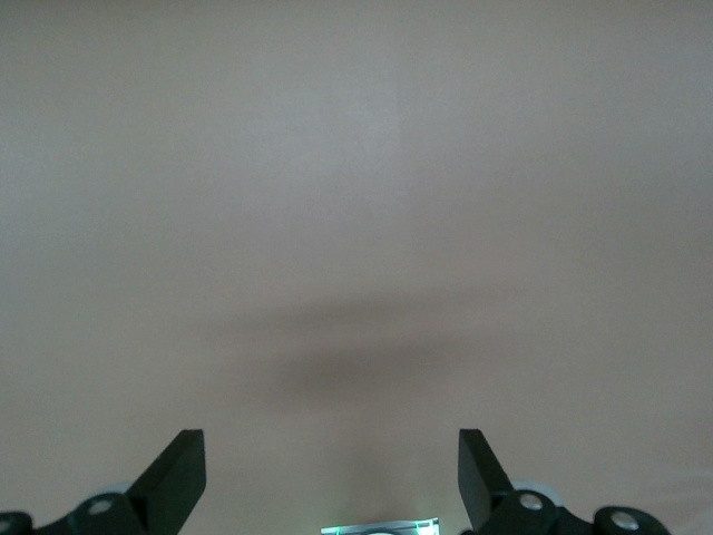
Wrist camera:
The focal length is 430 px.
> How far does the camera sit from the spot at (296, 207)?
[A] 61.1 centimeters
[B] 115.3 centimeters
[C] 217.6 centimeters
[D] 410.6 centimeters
[A] 61.1 centimeters
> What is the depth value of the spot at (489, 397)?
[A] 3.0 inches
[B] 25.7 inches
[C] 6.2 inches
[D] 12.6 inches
[B] 25.7 inches
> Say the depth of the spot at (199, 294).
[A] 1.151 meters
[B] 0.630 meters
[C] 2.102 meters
[B] 0.630 meters
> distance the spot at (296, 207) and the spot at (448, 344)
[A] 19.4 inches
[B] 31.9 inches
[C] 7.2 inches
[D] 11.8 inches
[D] 11.8 inches
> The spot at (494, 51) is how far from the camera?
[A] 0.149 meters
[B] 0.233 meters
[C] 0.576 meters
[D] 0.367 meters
[C] 0.576 meters
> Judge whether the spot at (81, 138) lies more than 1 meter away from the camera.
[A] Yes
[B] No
[B] No
